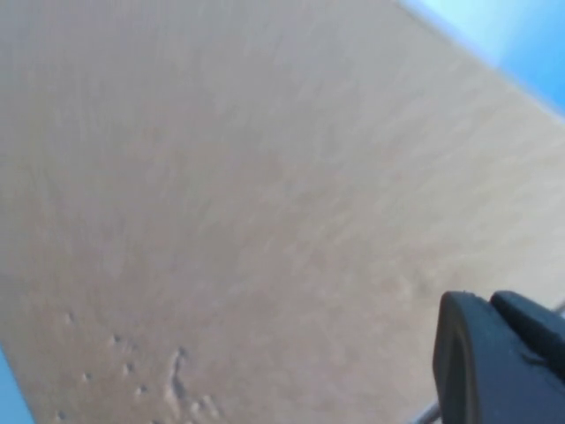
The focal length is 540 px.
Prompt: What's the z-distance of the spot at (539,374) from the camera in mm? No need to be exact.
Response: 83 millimetres

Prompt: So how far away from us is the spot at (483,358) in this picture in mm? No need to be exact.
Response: 87 millimetres

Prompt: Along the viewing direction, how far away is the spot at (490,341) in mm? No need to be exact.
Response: 93 millimetres

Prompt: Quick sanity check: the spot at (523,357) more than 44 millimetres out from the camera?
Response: yes

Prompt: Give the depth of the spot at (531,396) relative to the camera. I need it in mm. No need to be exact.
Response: 76 millimetres

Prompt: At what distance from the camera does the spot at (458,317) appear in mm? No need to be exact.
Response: 103 millimetres

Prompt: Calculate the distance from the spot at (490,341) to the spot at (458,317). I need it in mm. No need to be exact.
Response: 11 millimetres

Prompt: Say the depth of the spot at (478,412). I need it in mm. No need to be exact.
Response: 72 millimetres

